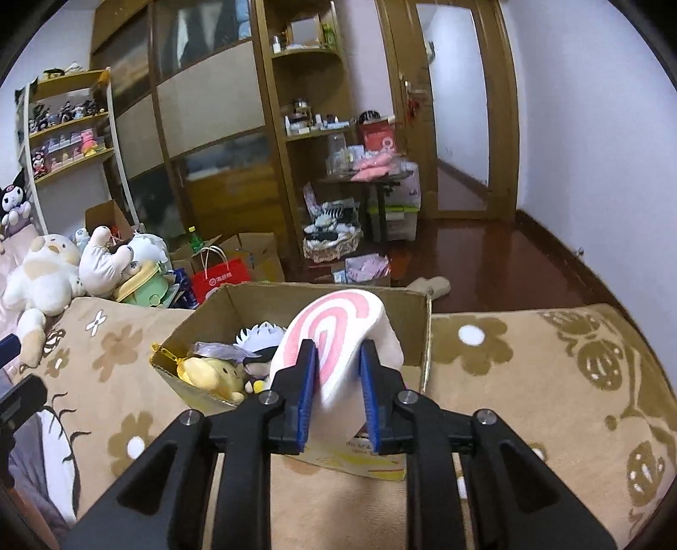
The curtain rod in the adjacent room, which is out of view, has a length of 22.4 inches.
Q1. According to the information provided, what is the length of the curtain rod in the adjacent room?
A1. The curtain rod is 22.4 inches long.

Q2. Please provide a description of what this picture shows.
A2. A gripper with blue-tipped jaws is positioned at an open cardboard box of soft toys in a furnished room with shelves, a wooden door and more plush toys to the left.

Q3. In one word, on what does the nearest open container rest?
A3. Blanket

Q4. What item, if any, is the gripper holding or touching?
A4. A pink-and-white swirl roll plush

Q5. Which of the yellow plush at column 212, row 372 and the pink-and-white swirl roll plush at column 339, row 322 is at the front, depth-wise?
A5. The pink-and-white swirl roll plush.

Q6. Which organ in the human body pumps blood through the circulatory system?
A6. The heart

